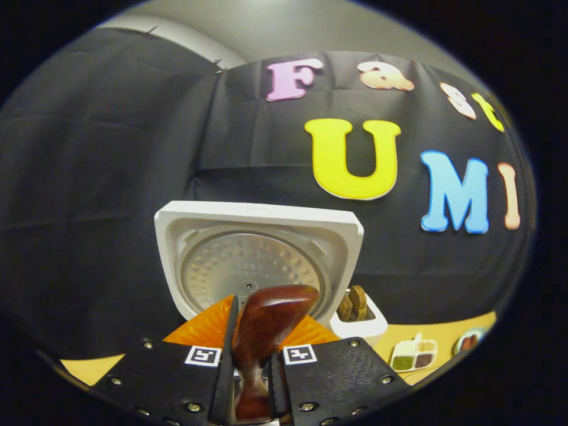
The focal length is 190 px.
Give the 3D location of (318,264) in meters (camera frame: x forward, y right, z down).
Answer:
(0.184, 0.036, 0.058)

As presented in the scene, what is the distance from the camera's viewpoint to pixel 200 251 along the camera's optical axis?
181 mm

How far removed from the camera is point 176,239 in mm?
178

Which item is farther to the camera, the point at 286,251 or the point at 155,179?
the point at 155,179

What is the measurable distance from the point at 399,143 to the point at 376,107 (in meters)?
0.179

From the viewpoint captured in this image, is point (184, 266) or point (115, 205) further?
point (115, 205)

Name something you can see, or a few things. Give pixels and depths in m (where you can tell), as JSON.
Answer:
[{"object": "spoon", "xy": [277, 307], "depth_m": 0.060}, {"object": "white chopstick holder", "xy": [358, 327], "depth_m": 0.259}, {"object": "table", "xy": [88, 367]}, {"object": "small bowl", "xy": [467, 342]}, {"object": "open lid", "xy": [254, 260], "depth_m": 0.188}]

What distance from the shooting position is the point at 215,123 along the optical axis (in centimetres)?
68.6

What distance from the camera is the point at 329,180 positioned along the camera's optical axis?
0.589 metres

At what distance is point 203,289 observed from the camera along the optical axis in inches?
7.62

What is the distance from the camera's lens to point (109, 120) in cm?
40.3

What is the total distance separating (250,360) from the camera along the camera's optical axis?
63 mm

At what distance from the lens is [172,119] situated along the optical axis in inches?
24.50

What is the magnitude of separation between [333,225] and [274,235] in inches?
2.20

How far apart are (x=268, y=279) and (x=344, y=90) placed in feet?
2.567

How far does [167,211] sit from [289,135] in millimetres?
584

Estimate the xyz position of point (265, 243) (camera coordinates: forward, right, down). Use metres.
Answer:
(0.181, -0.017, 0.033)

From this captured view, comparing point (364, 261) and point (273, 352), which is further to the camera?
point (364, 261)
